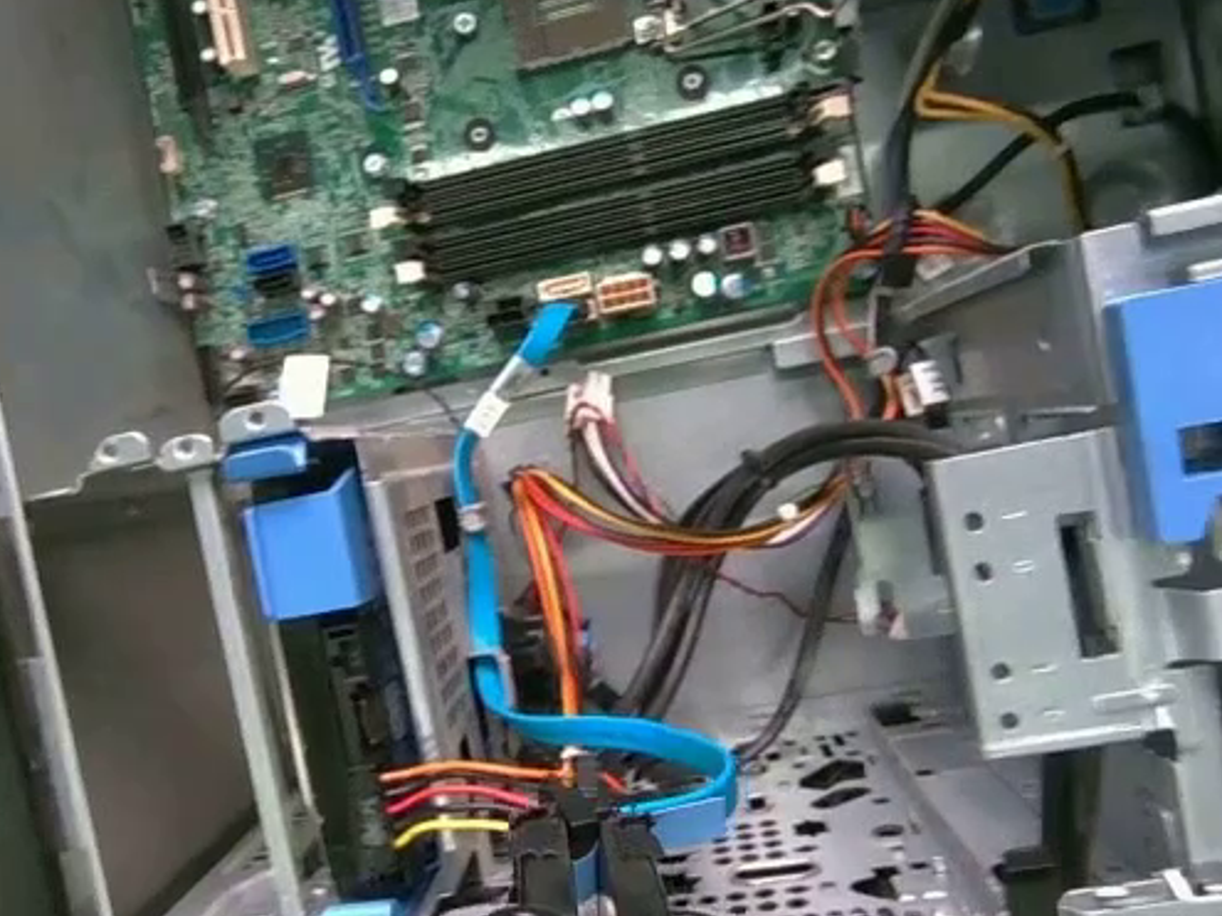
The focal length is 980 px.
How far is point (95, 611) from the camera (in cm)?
27.6
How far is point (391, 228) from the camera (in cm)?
35.2
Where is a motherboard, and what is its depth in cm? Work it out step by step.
Pixel: (450, 109)
Opposite edges: (158, 150), (846, 84)
Size in the image = √((846 - 158)² + (150 - 84)²) = 691 px
Real size ≈ 24.5 cm
Distance from the camera = focal length · real size / size in the image = 980 · 24.5 / 691 = 34.7 cm
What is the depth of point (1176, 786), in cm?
19.1
